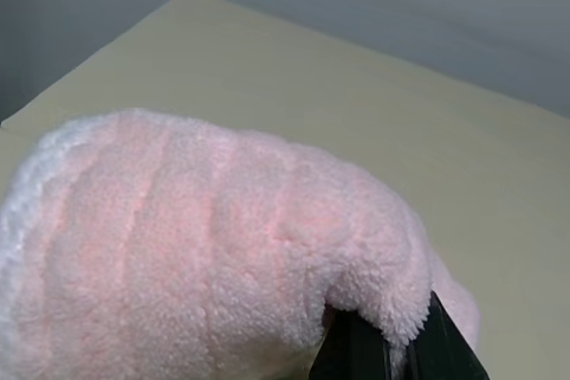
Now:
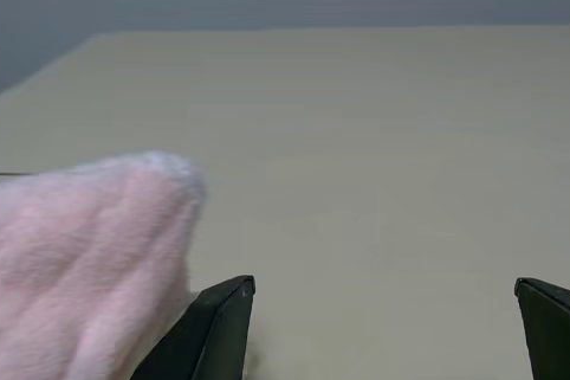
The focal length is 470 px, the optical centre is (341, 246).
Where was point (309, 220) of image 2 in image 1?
hidden
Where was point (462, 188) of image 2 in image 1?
[503, 313]
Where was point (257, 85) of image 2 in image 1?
[339, 129]
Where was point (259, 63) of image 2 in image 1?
[340, 99]
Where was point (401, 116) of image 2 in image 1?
[459, 212]
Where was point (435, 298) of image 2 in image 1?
out of view
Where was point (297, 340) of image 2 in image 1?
out of view
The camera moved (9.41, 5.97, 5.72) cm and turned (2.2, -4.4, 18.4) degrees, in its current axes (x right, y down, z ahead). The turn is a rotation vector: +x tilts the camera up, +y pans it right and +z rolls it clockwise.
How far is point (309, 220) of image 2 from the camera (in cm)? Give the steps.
In image 1: hidden, so can't triangulate
Depth ≈ 28.2 cm
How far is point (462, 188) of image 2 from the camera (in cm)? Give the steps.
In image 1: (503, 313)
Lens distortion: small
Without the rotation = (503, 313) rotated by (-2.2, 4.4, -18.4) degrees = (561, 271)
Shift in x = 561 - 462 = 99 px
Pixels from centre = 561 - 341 = 220 px
Depth = (focal length · move right - pixels from centre · move ahead) / shift = (470 · 9.41 - 220 · 5.72) / 99 = (4422.7 - 1258.4) / 99 = 3164.3 / 99 = 32.0 cm
